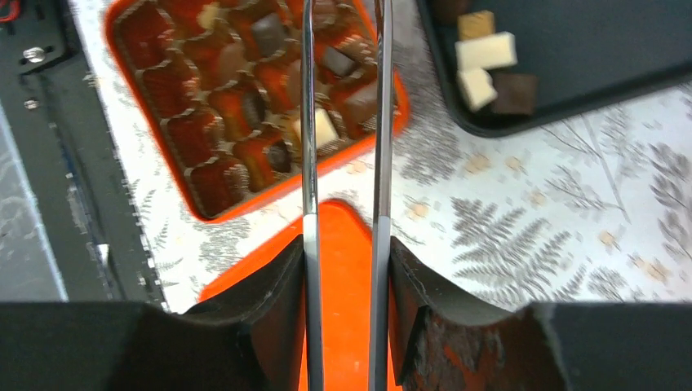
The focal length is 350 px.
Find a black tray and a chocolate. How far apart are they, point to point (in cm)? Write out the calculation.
Black tray: pixel (604, 49), depth ≈ 24.6 cm
Chocolate: pixel (515, 85), depth ≈ 24.4 cm
Offset in the image plane ≈ 7.0 cm
Depth offset = 24.6 - 24.4 = 0.2 cm
Distance = √(offset in the image plane² + depth offset²) = √(7.0² + 0.2²) = 7.0 cm
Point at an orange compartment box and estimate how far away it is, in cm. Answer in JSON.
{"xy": [207, 53], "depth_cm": 28.4}
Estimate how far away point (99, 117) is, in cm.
34.6
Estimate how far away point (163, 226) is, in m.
0.346
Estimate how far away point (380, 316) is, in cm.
11.1
